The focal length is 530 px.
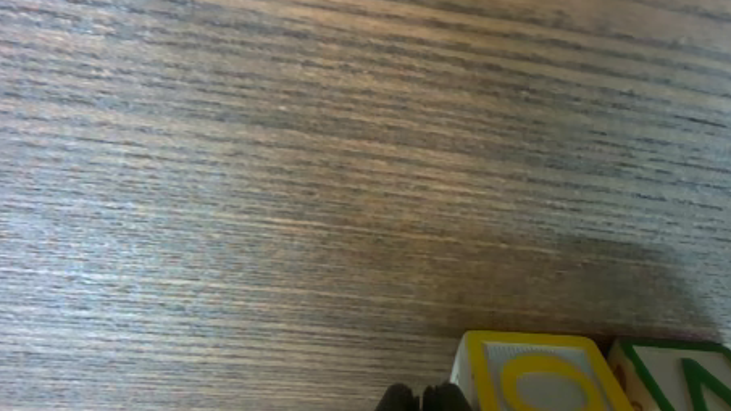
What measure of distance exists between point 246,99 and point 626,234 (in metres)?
0.074

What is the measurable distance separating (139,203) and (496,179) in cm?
6.2

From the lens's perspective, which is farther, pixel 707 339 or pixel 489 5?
pixel 707 339

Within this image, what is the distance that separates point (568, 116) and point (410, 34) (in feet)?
0.100

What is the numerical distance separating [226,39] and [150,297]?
0.051 meters

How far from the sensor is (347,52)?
83 mm

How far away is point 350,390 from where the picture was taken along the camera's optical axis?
0.113 metres

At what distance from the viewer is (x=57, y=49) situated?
84 millimetres

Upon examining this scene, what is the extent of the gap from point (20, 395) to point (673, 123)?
13.8cm

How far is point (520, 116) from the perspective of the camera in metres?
0.087

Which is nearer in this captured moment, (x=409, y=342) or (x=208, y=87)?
(x=208, y=87)

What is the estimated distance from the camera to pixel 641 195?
9.4cm

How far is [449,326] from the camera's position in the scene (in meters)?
0.106

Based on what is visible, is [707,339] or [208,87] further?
[707,339]

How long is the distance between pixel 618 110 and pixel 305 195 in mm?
57

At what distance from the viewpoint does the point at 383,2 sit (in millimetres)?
80

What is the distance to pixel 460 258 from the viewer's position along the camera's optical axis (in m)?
0.099

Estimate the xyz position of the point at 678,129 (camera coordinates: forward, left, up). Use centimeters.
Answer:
(8.8, -5.6, 1.4)

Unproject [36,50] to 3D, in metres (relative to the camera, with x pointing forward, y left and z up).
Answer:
(0.084, 0.048, 0.023)

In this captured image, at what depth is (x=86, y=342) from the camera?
108 millimetres

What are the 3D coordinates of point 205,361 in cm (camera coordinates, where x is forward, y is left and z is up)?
(11.0, 3.2, -3.2)
